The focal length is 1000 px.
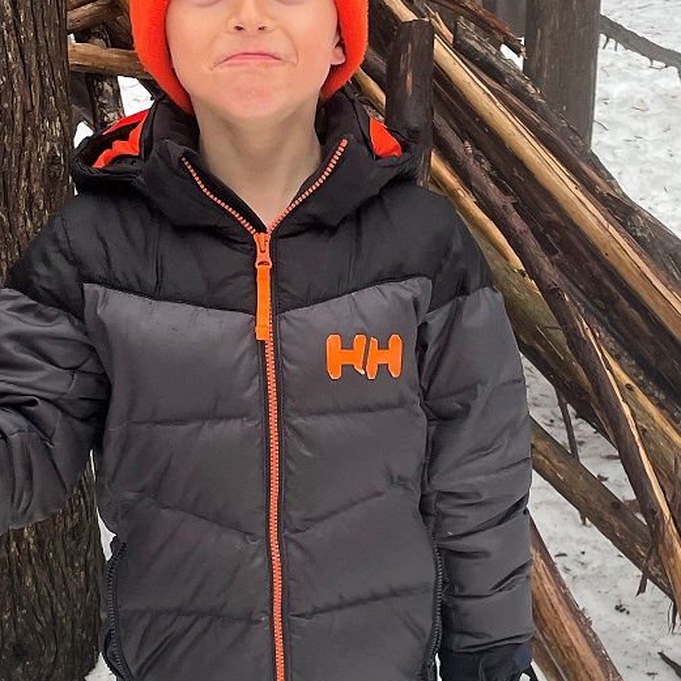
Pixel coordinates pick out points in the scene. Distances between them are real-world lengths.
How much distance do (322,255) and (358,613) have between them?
1.77 ft

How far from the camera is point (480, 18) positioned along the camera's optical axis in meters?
2.94

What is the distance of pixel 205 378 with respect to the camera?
1.43 m

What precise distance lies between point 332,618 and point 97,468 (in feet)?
1.39

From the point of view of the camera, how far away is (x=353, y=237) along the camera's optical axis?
1498 millimetres

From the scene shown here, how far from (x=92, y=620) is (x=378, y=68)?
5.70 ft

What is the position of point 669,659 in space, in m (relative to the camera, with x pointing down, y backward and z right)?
(0.97, -3.17, 1.00)

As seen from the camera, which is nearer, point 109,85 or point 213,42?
point 213,42

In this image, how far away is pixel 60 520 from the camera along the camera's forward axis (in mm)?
2465

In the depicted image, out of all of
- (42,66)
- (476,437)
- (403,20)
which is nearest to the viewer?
(476,437)

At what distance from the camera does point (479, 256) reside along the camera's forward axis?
1592mm

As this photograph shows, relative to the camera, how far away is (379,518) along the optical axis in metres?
1.53

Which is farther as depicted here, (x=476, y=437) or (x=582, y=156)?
(x=582, y=156)

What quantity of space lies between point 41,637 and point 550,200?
193cm

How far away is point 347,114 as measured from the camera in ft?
5.15

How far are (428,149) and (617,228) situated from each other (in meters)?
0.86

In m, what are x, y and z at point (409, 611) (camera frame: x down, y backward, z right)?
(0.42, -1.58, 0.11)

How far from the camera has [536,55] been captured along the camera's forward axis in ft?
17.1

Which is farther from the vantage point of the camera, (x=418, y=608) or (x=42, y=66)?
(x=42, y=66)

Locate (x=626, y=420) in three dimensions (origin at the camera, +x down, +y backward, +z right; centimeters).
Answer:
(20, -262, 73)

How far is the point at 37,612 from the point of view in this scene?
2.53 metres

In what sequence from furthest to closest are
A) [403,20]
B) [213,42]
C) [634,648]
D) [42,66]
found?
[634,648]
[403,20]
[42,66]
[213,42]

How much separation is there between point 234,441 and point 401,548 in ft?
1.06
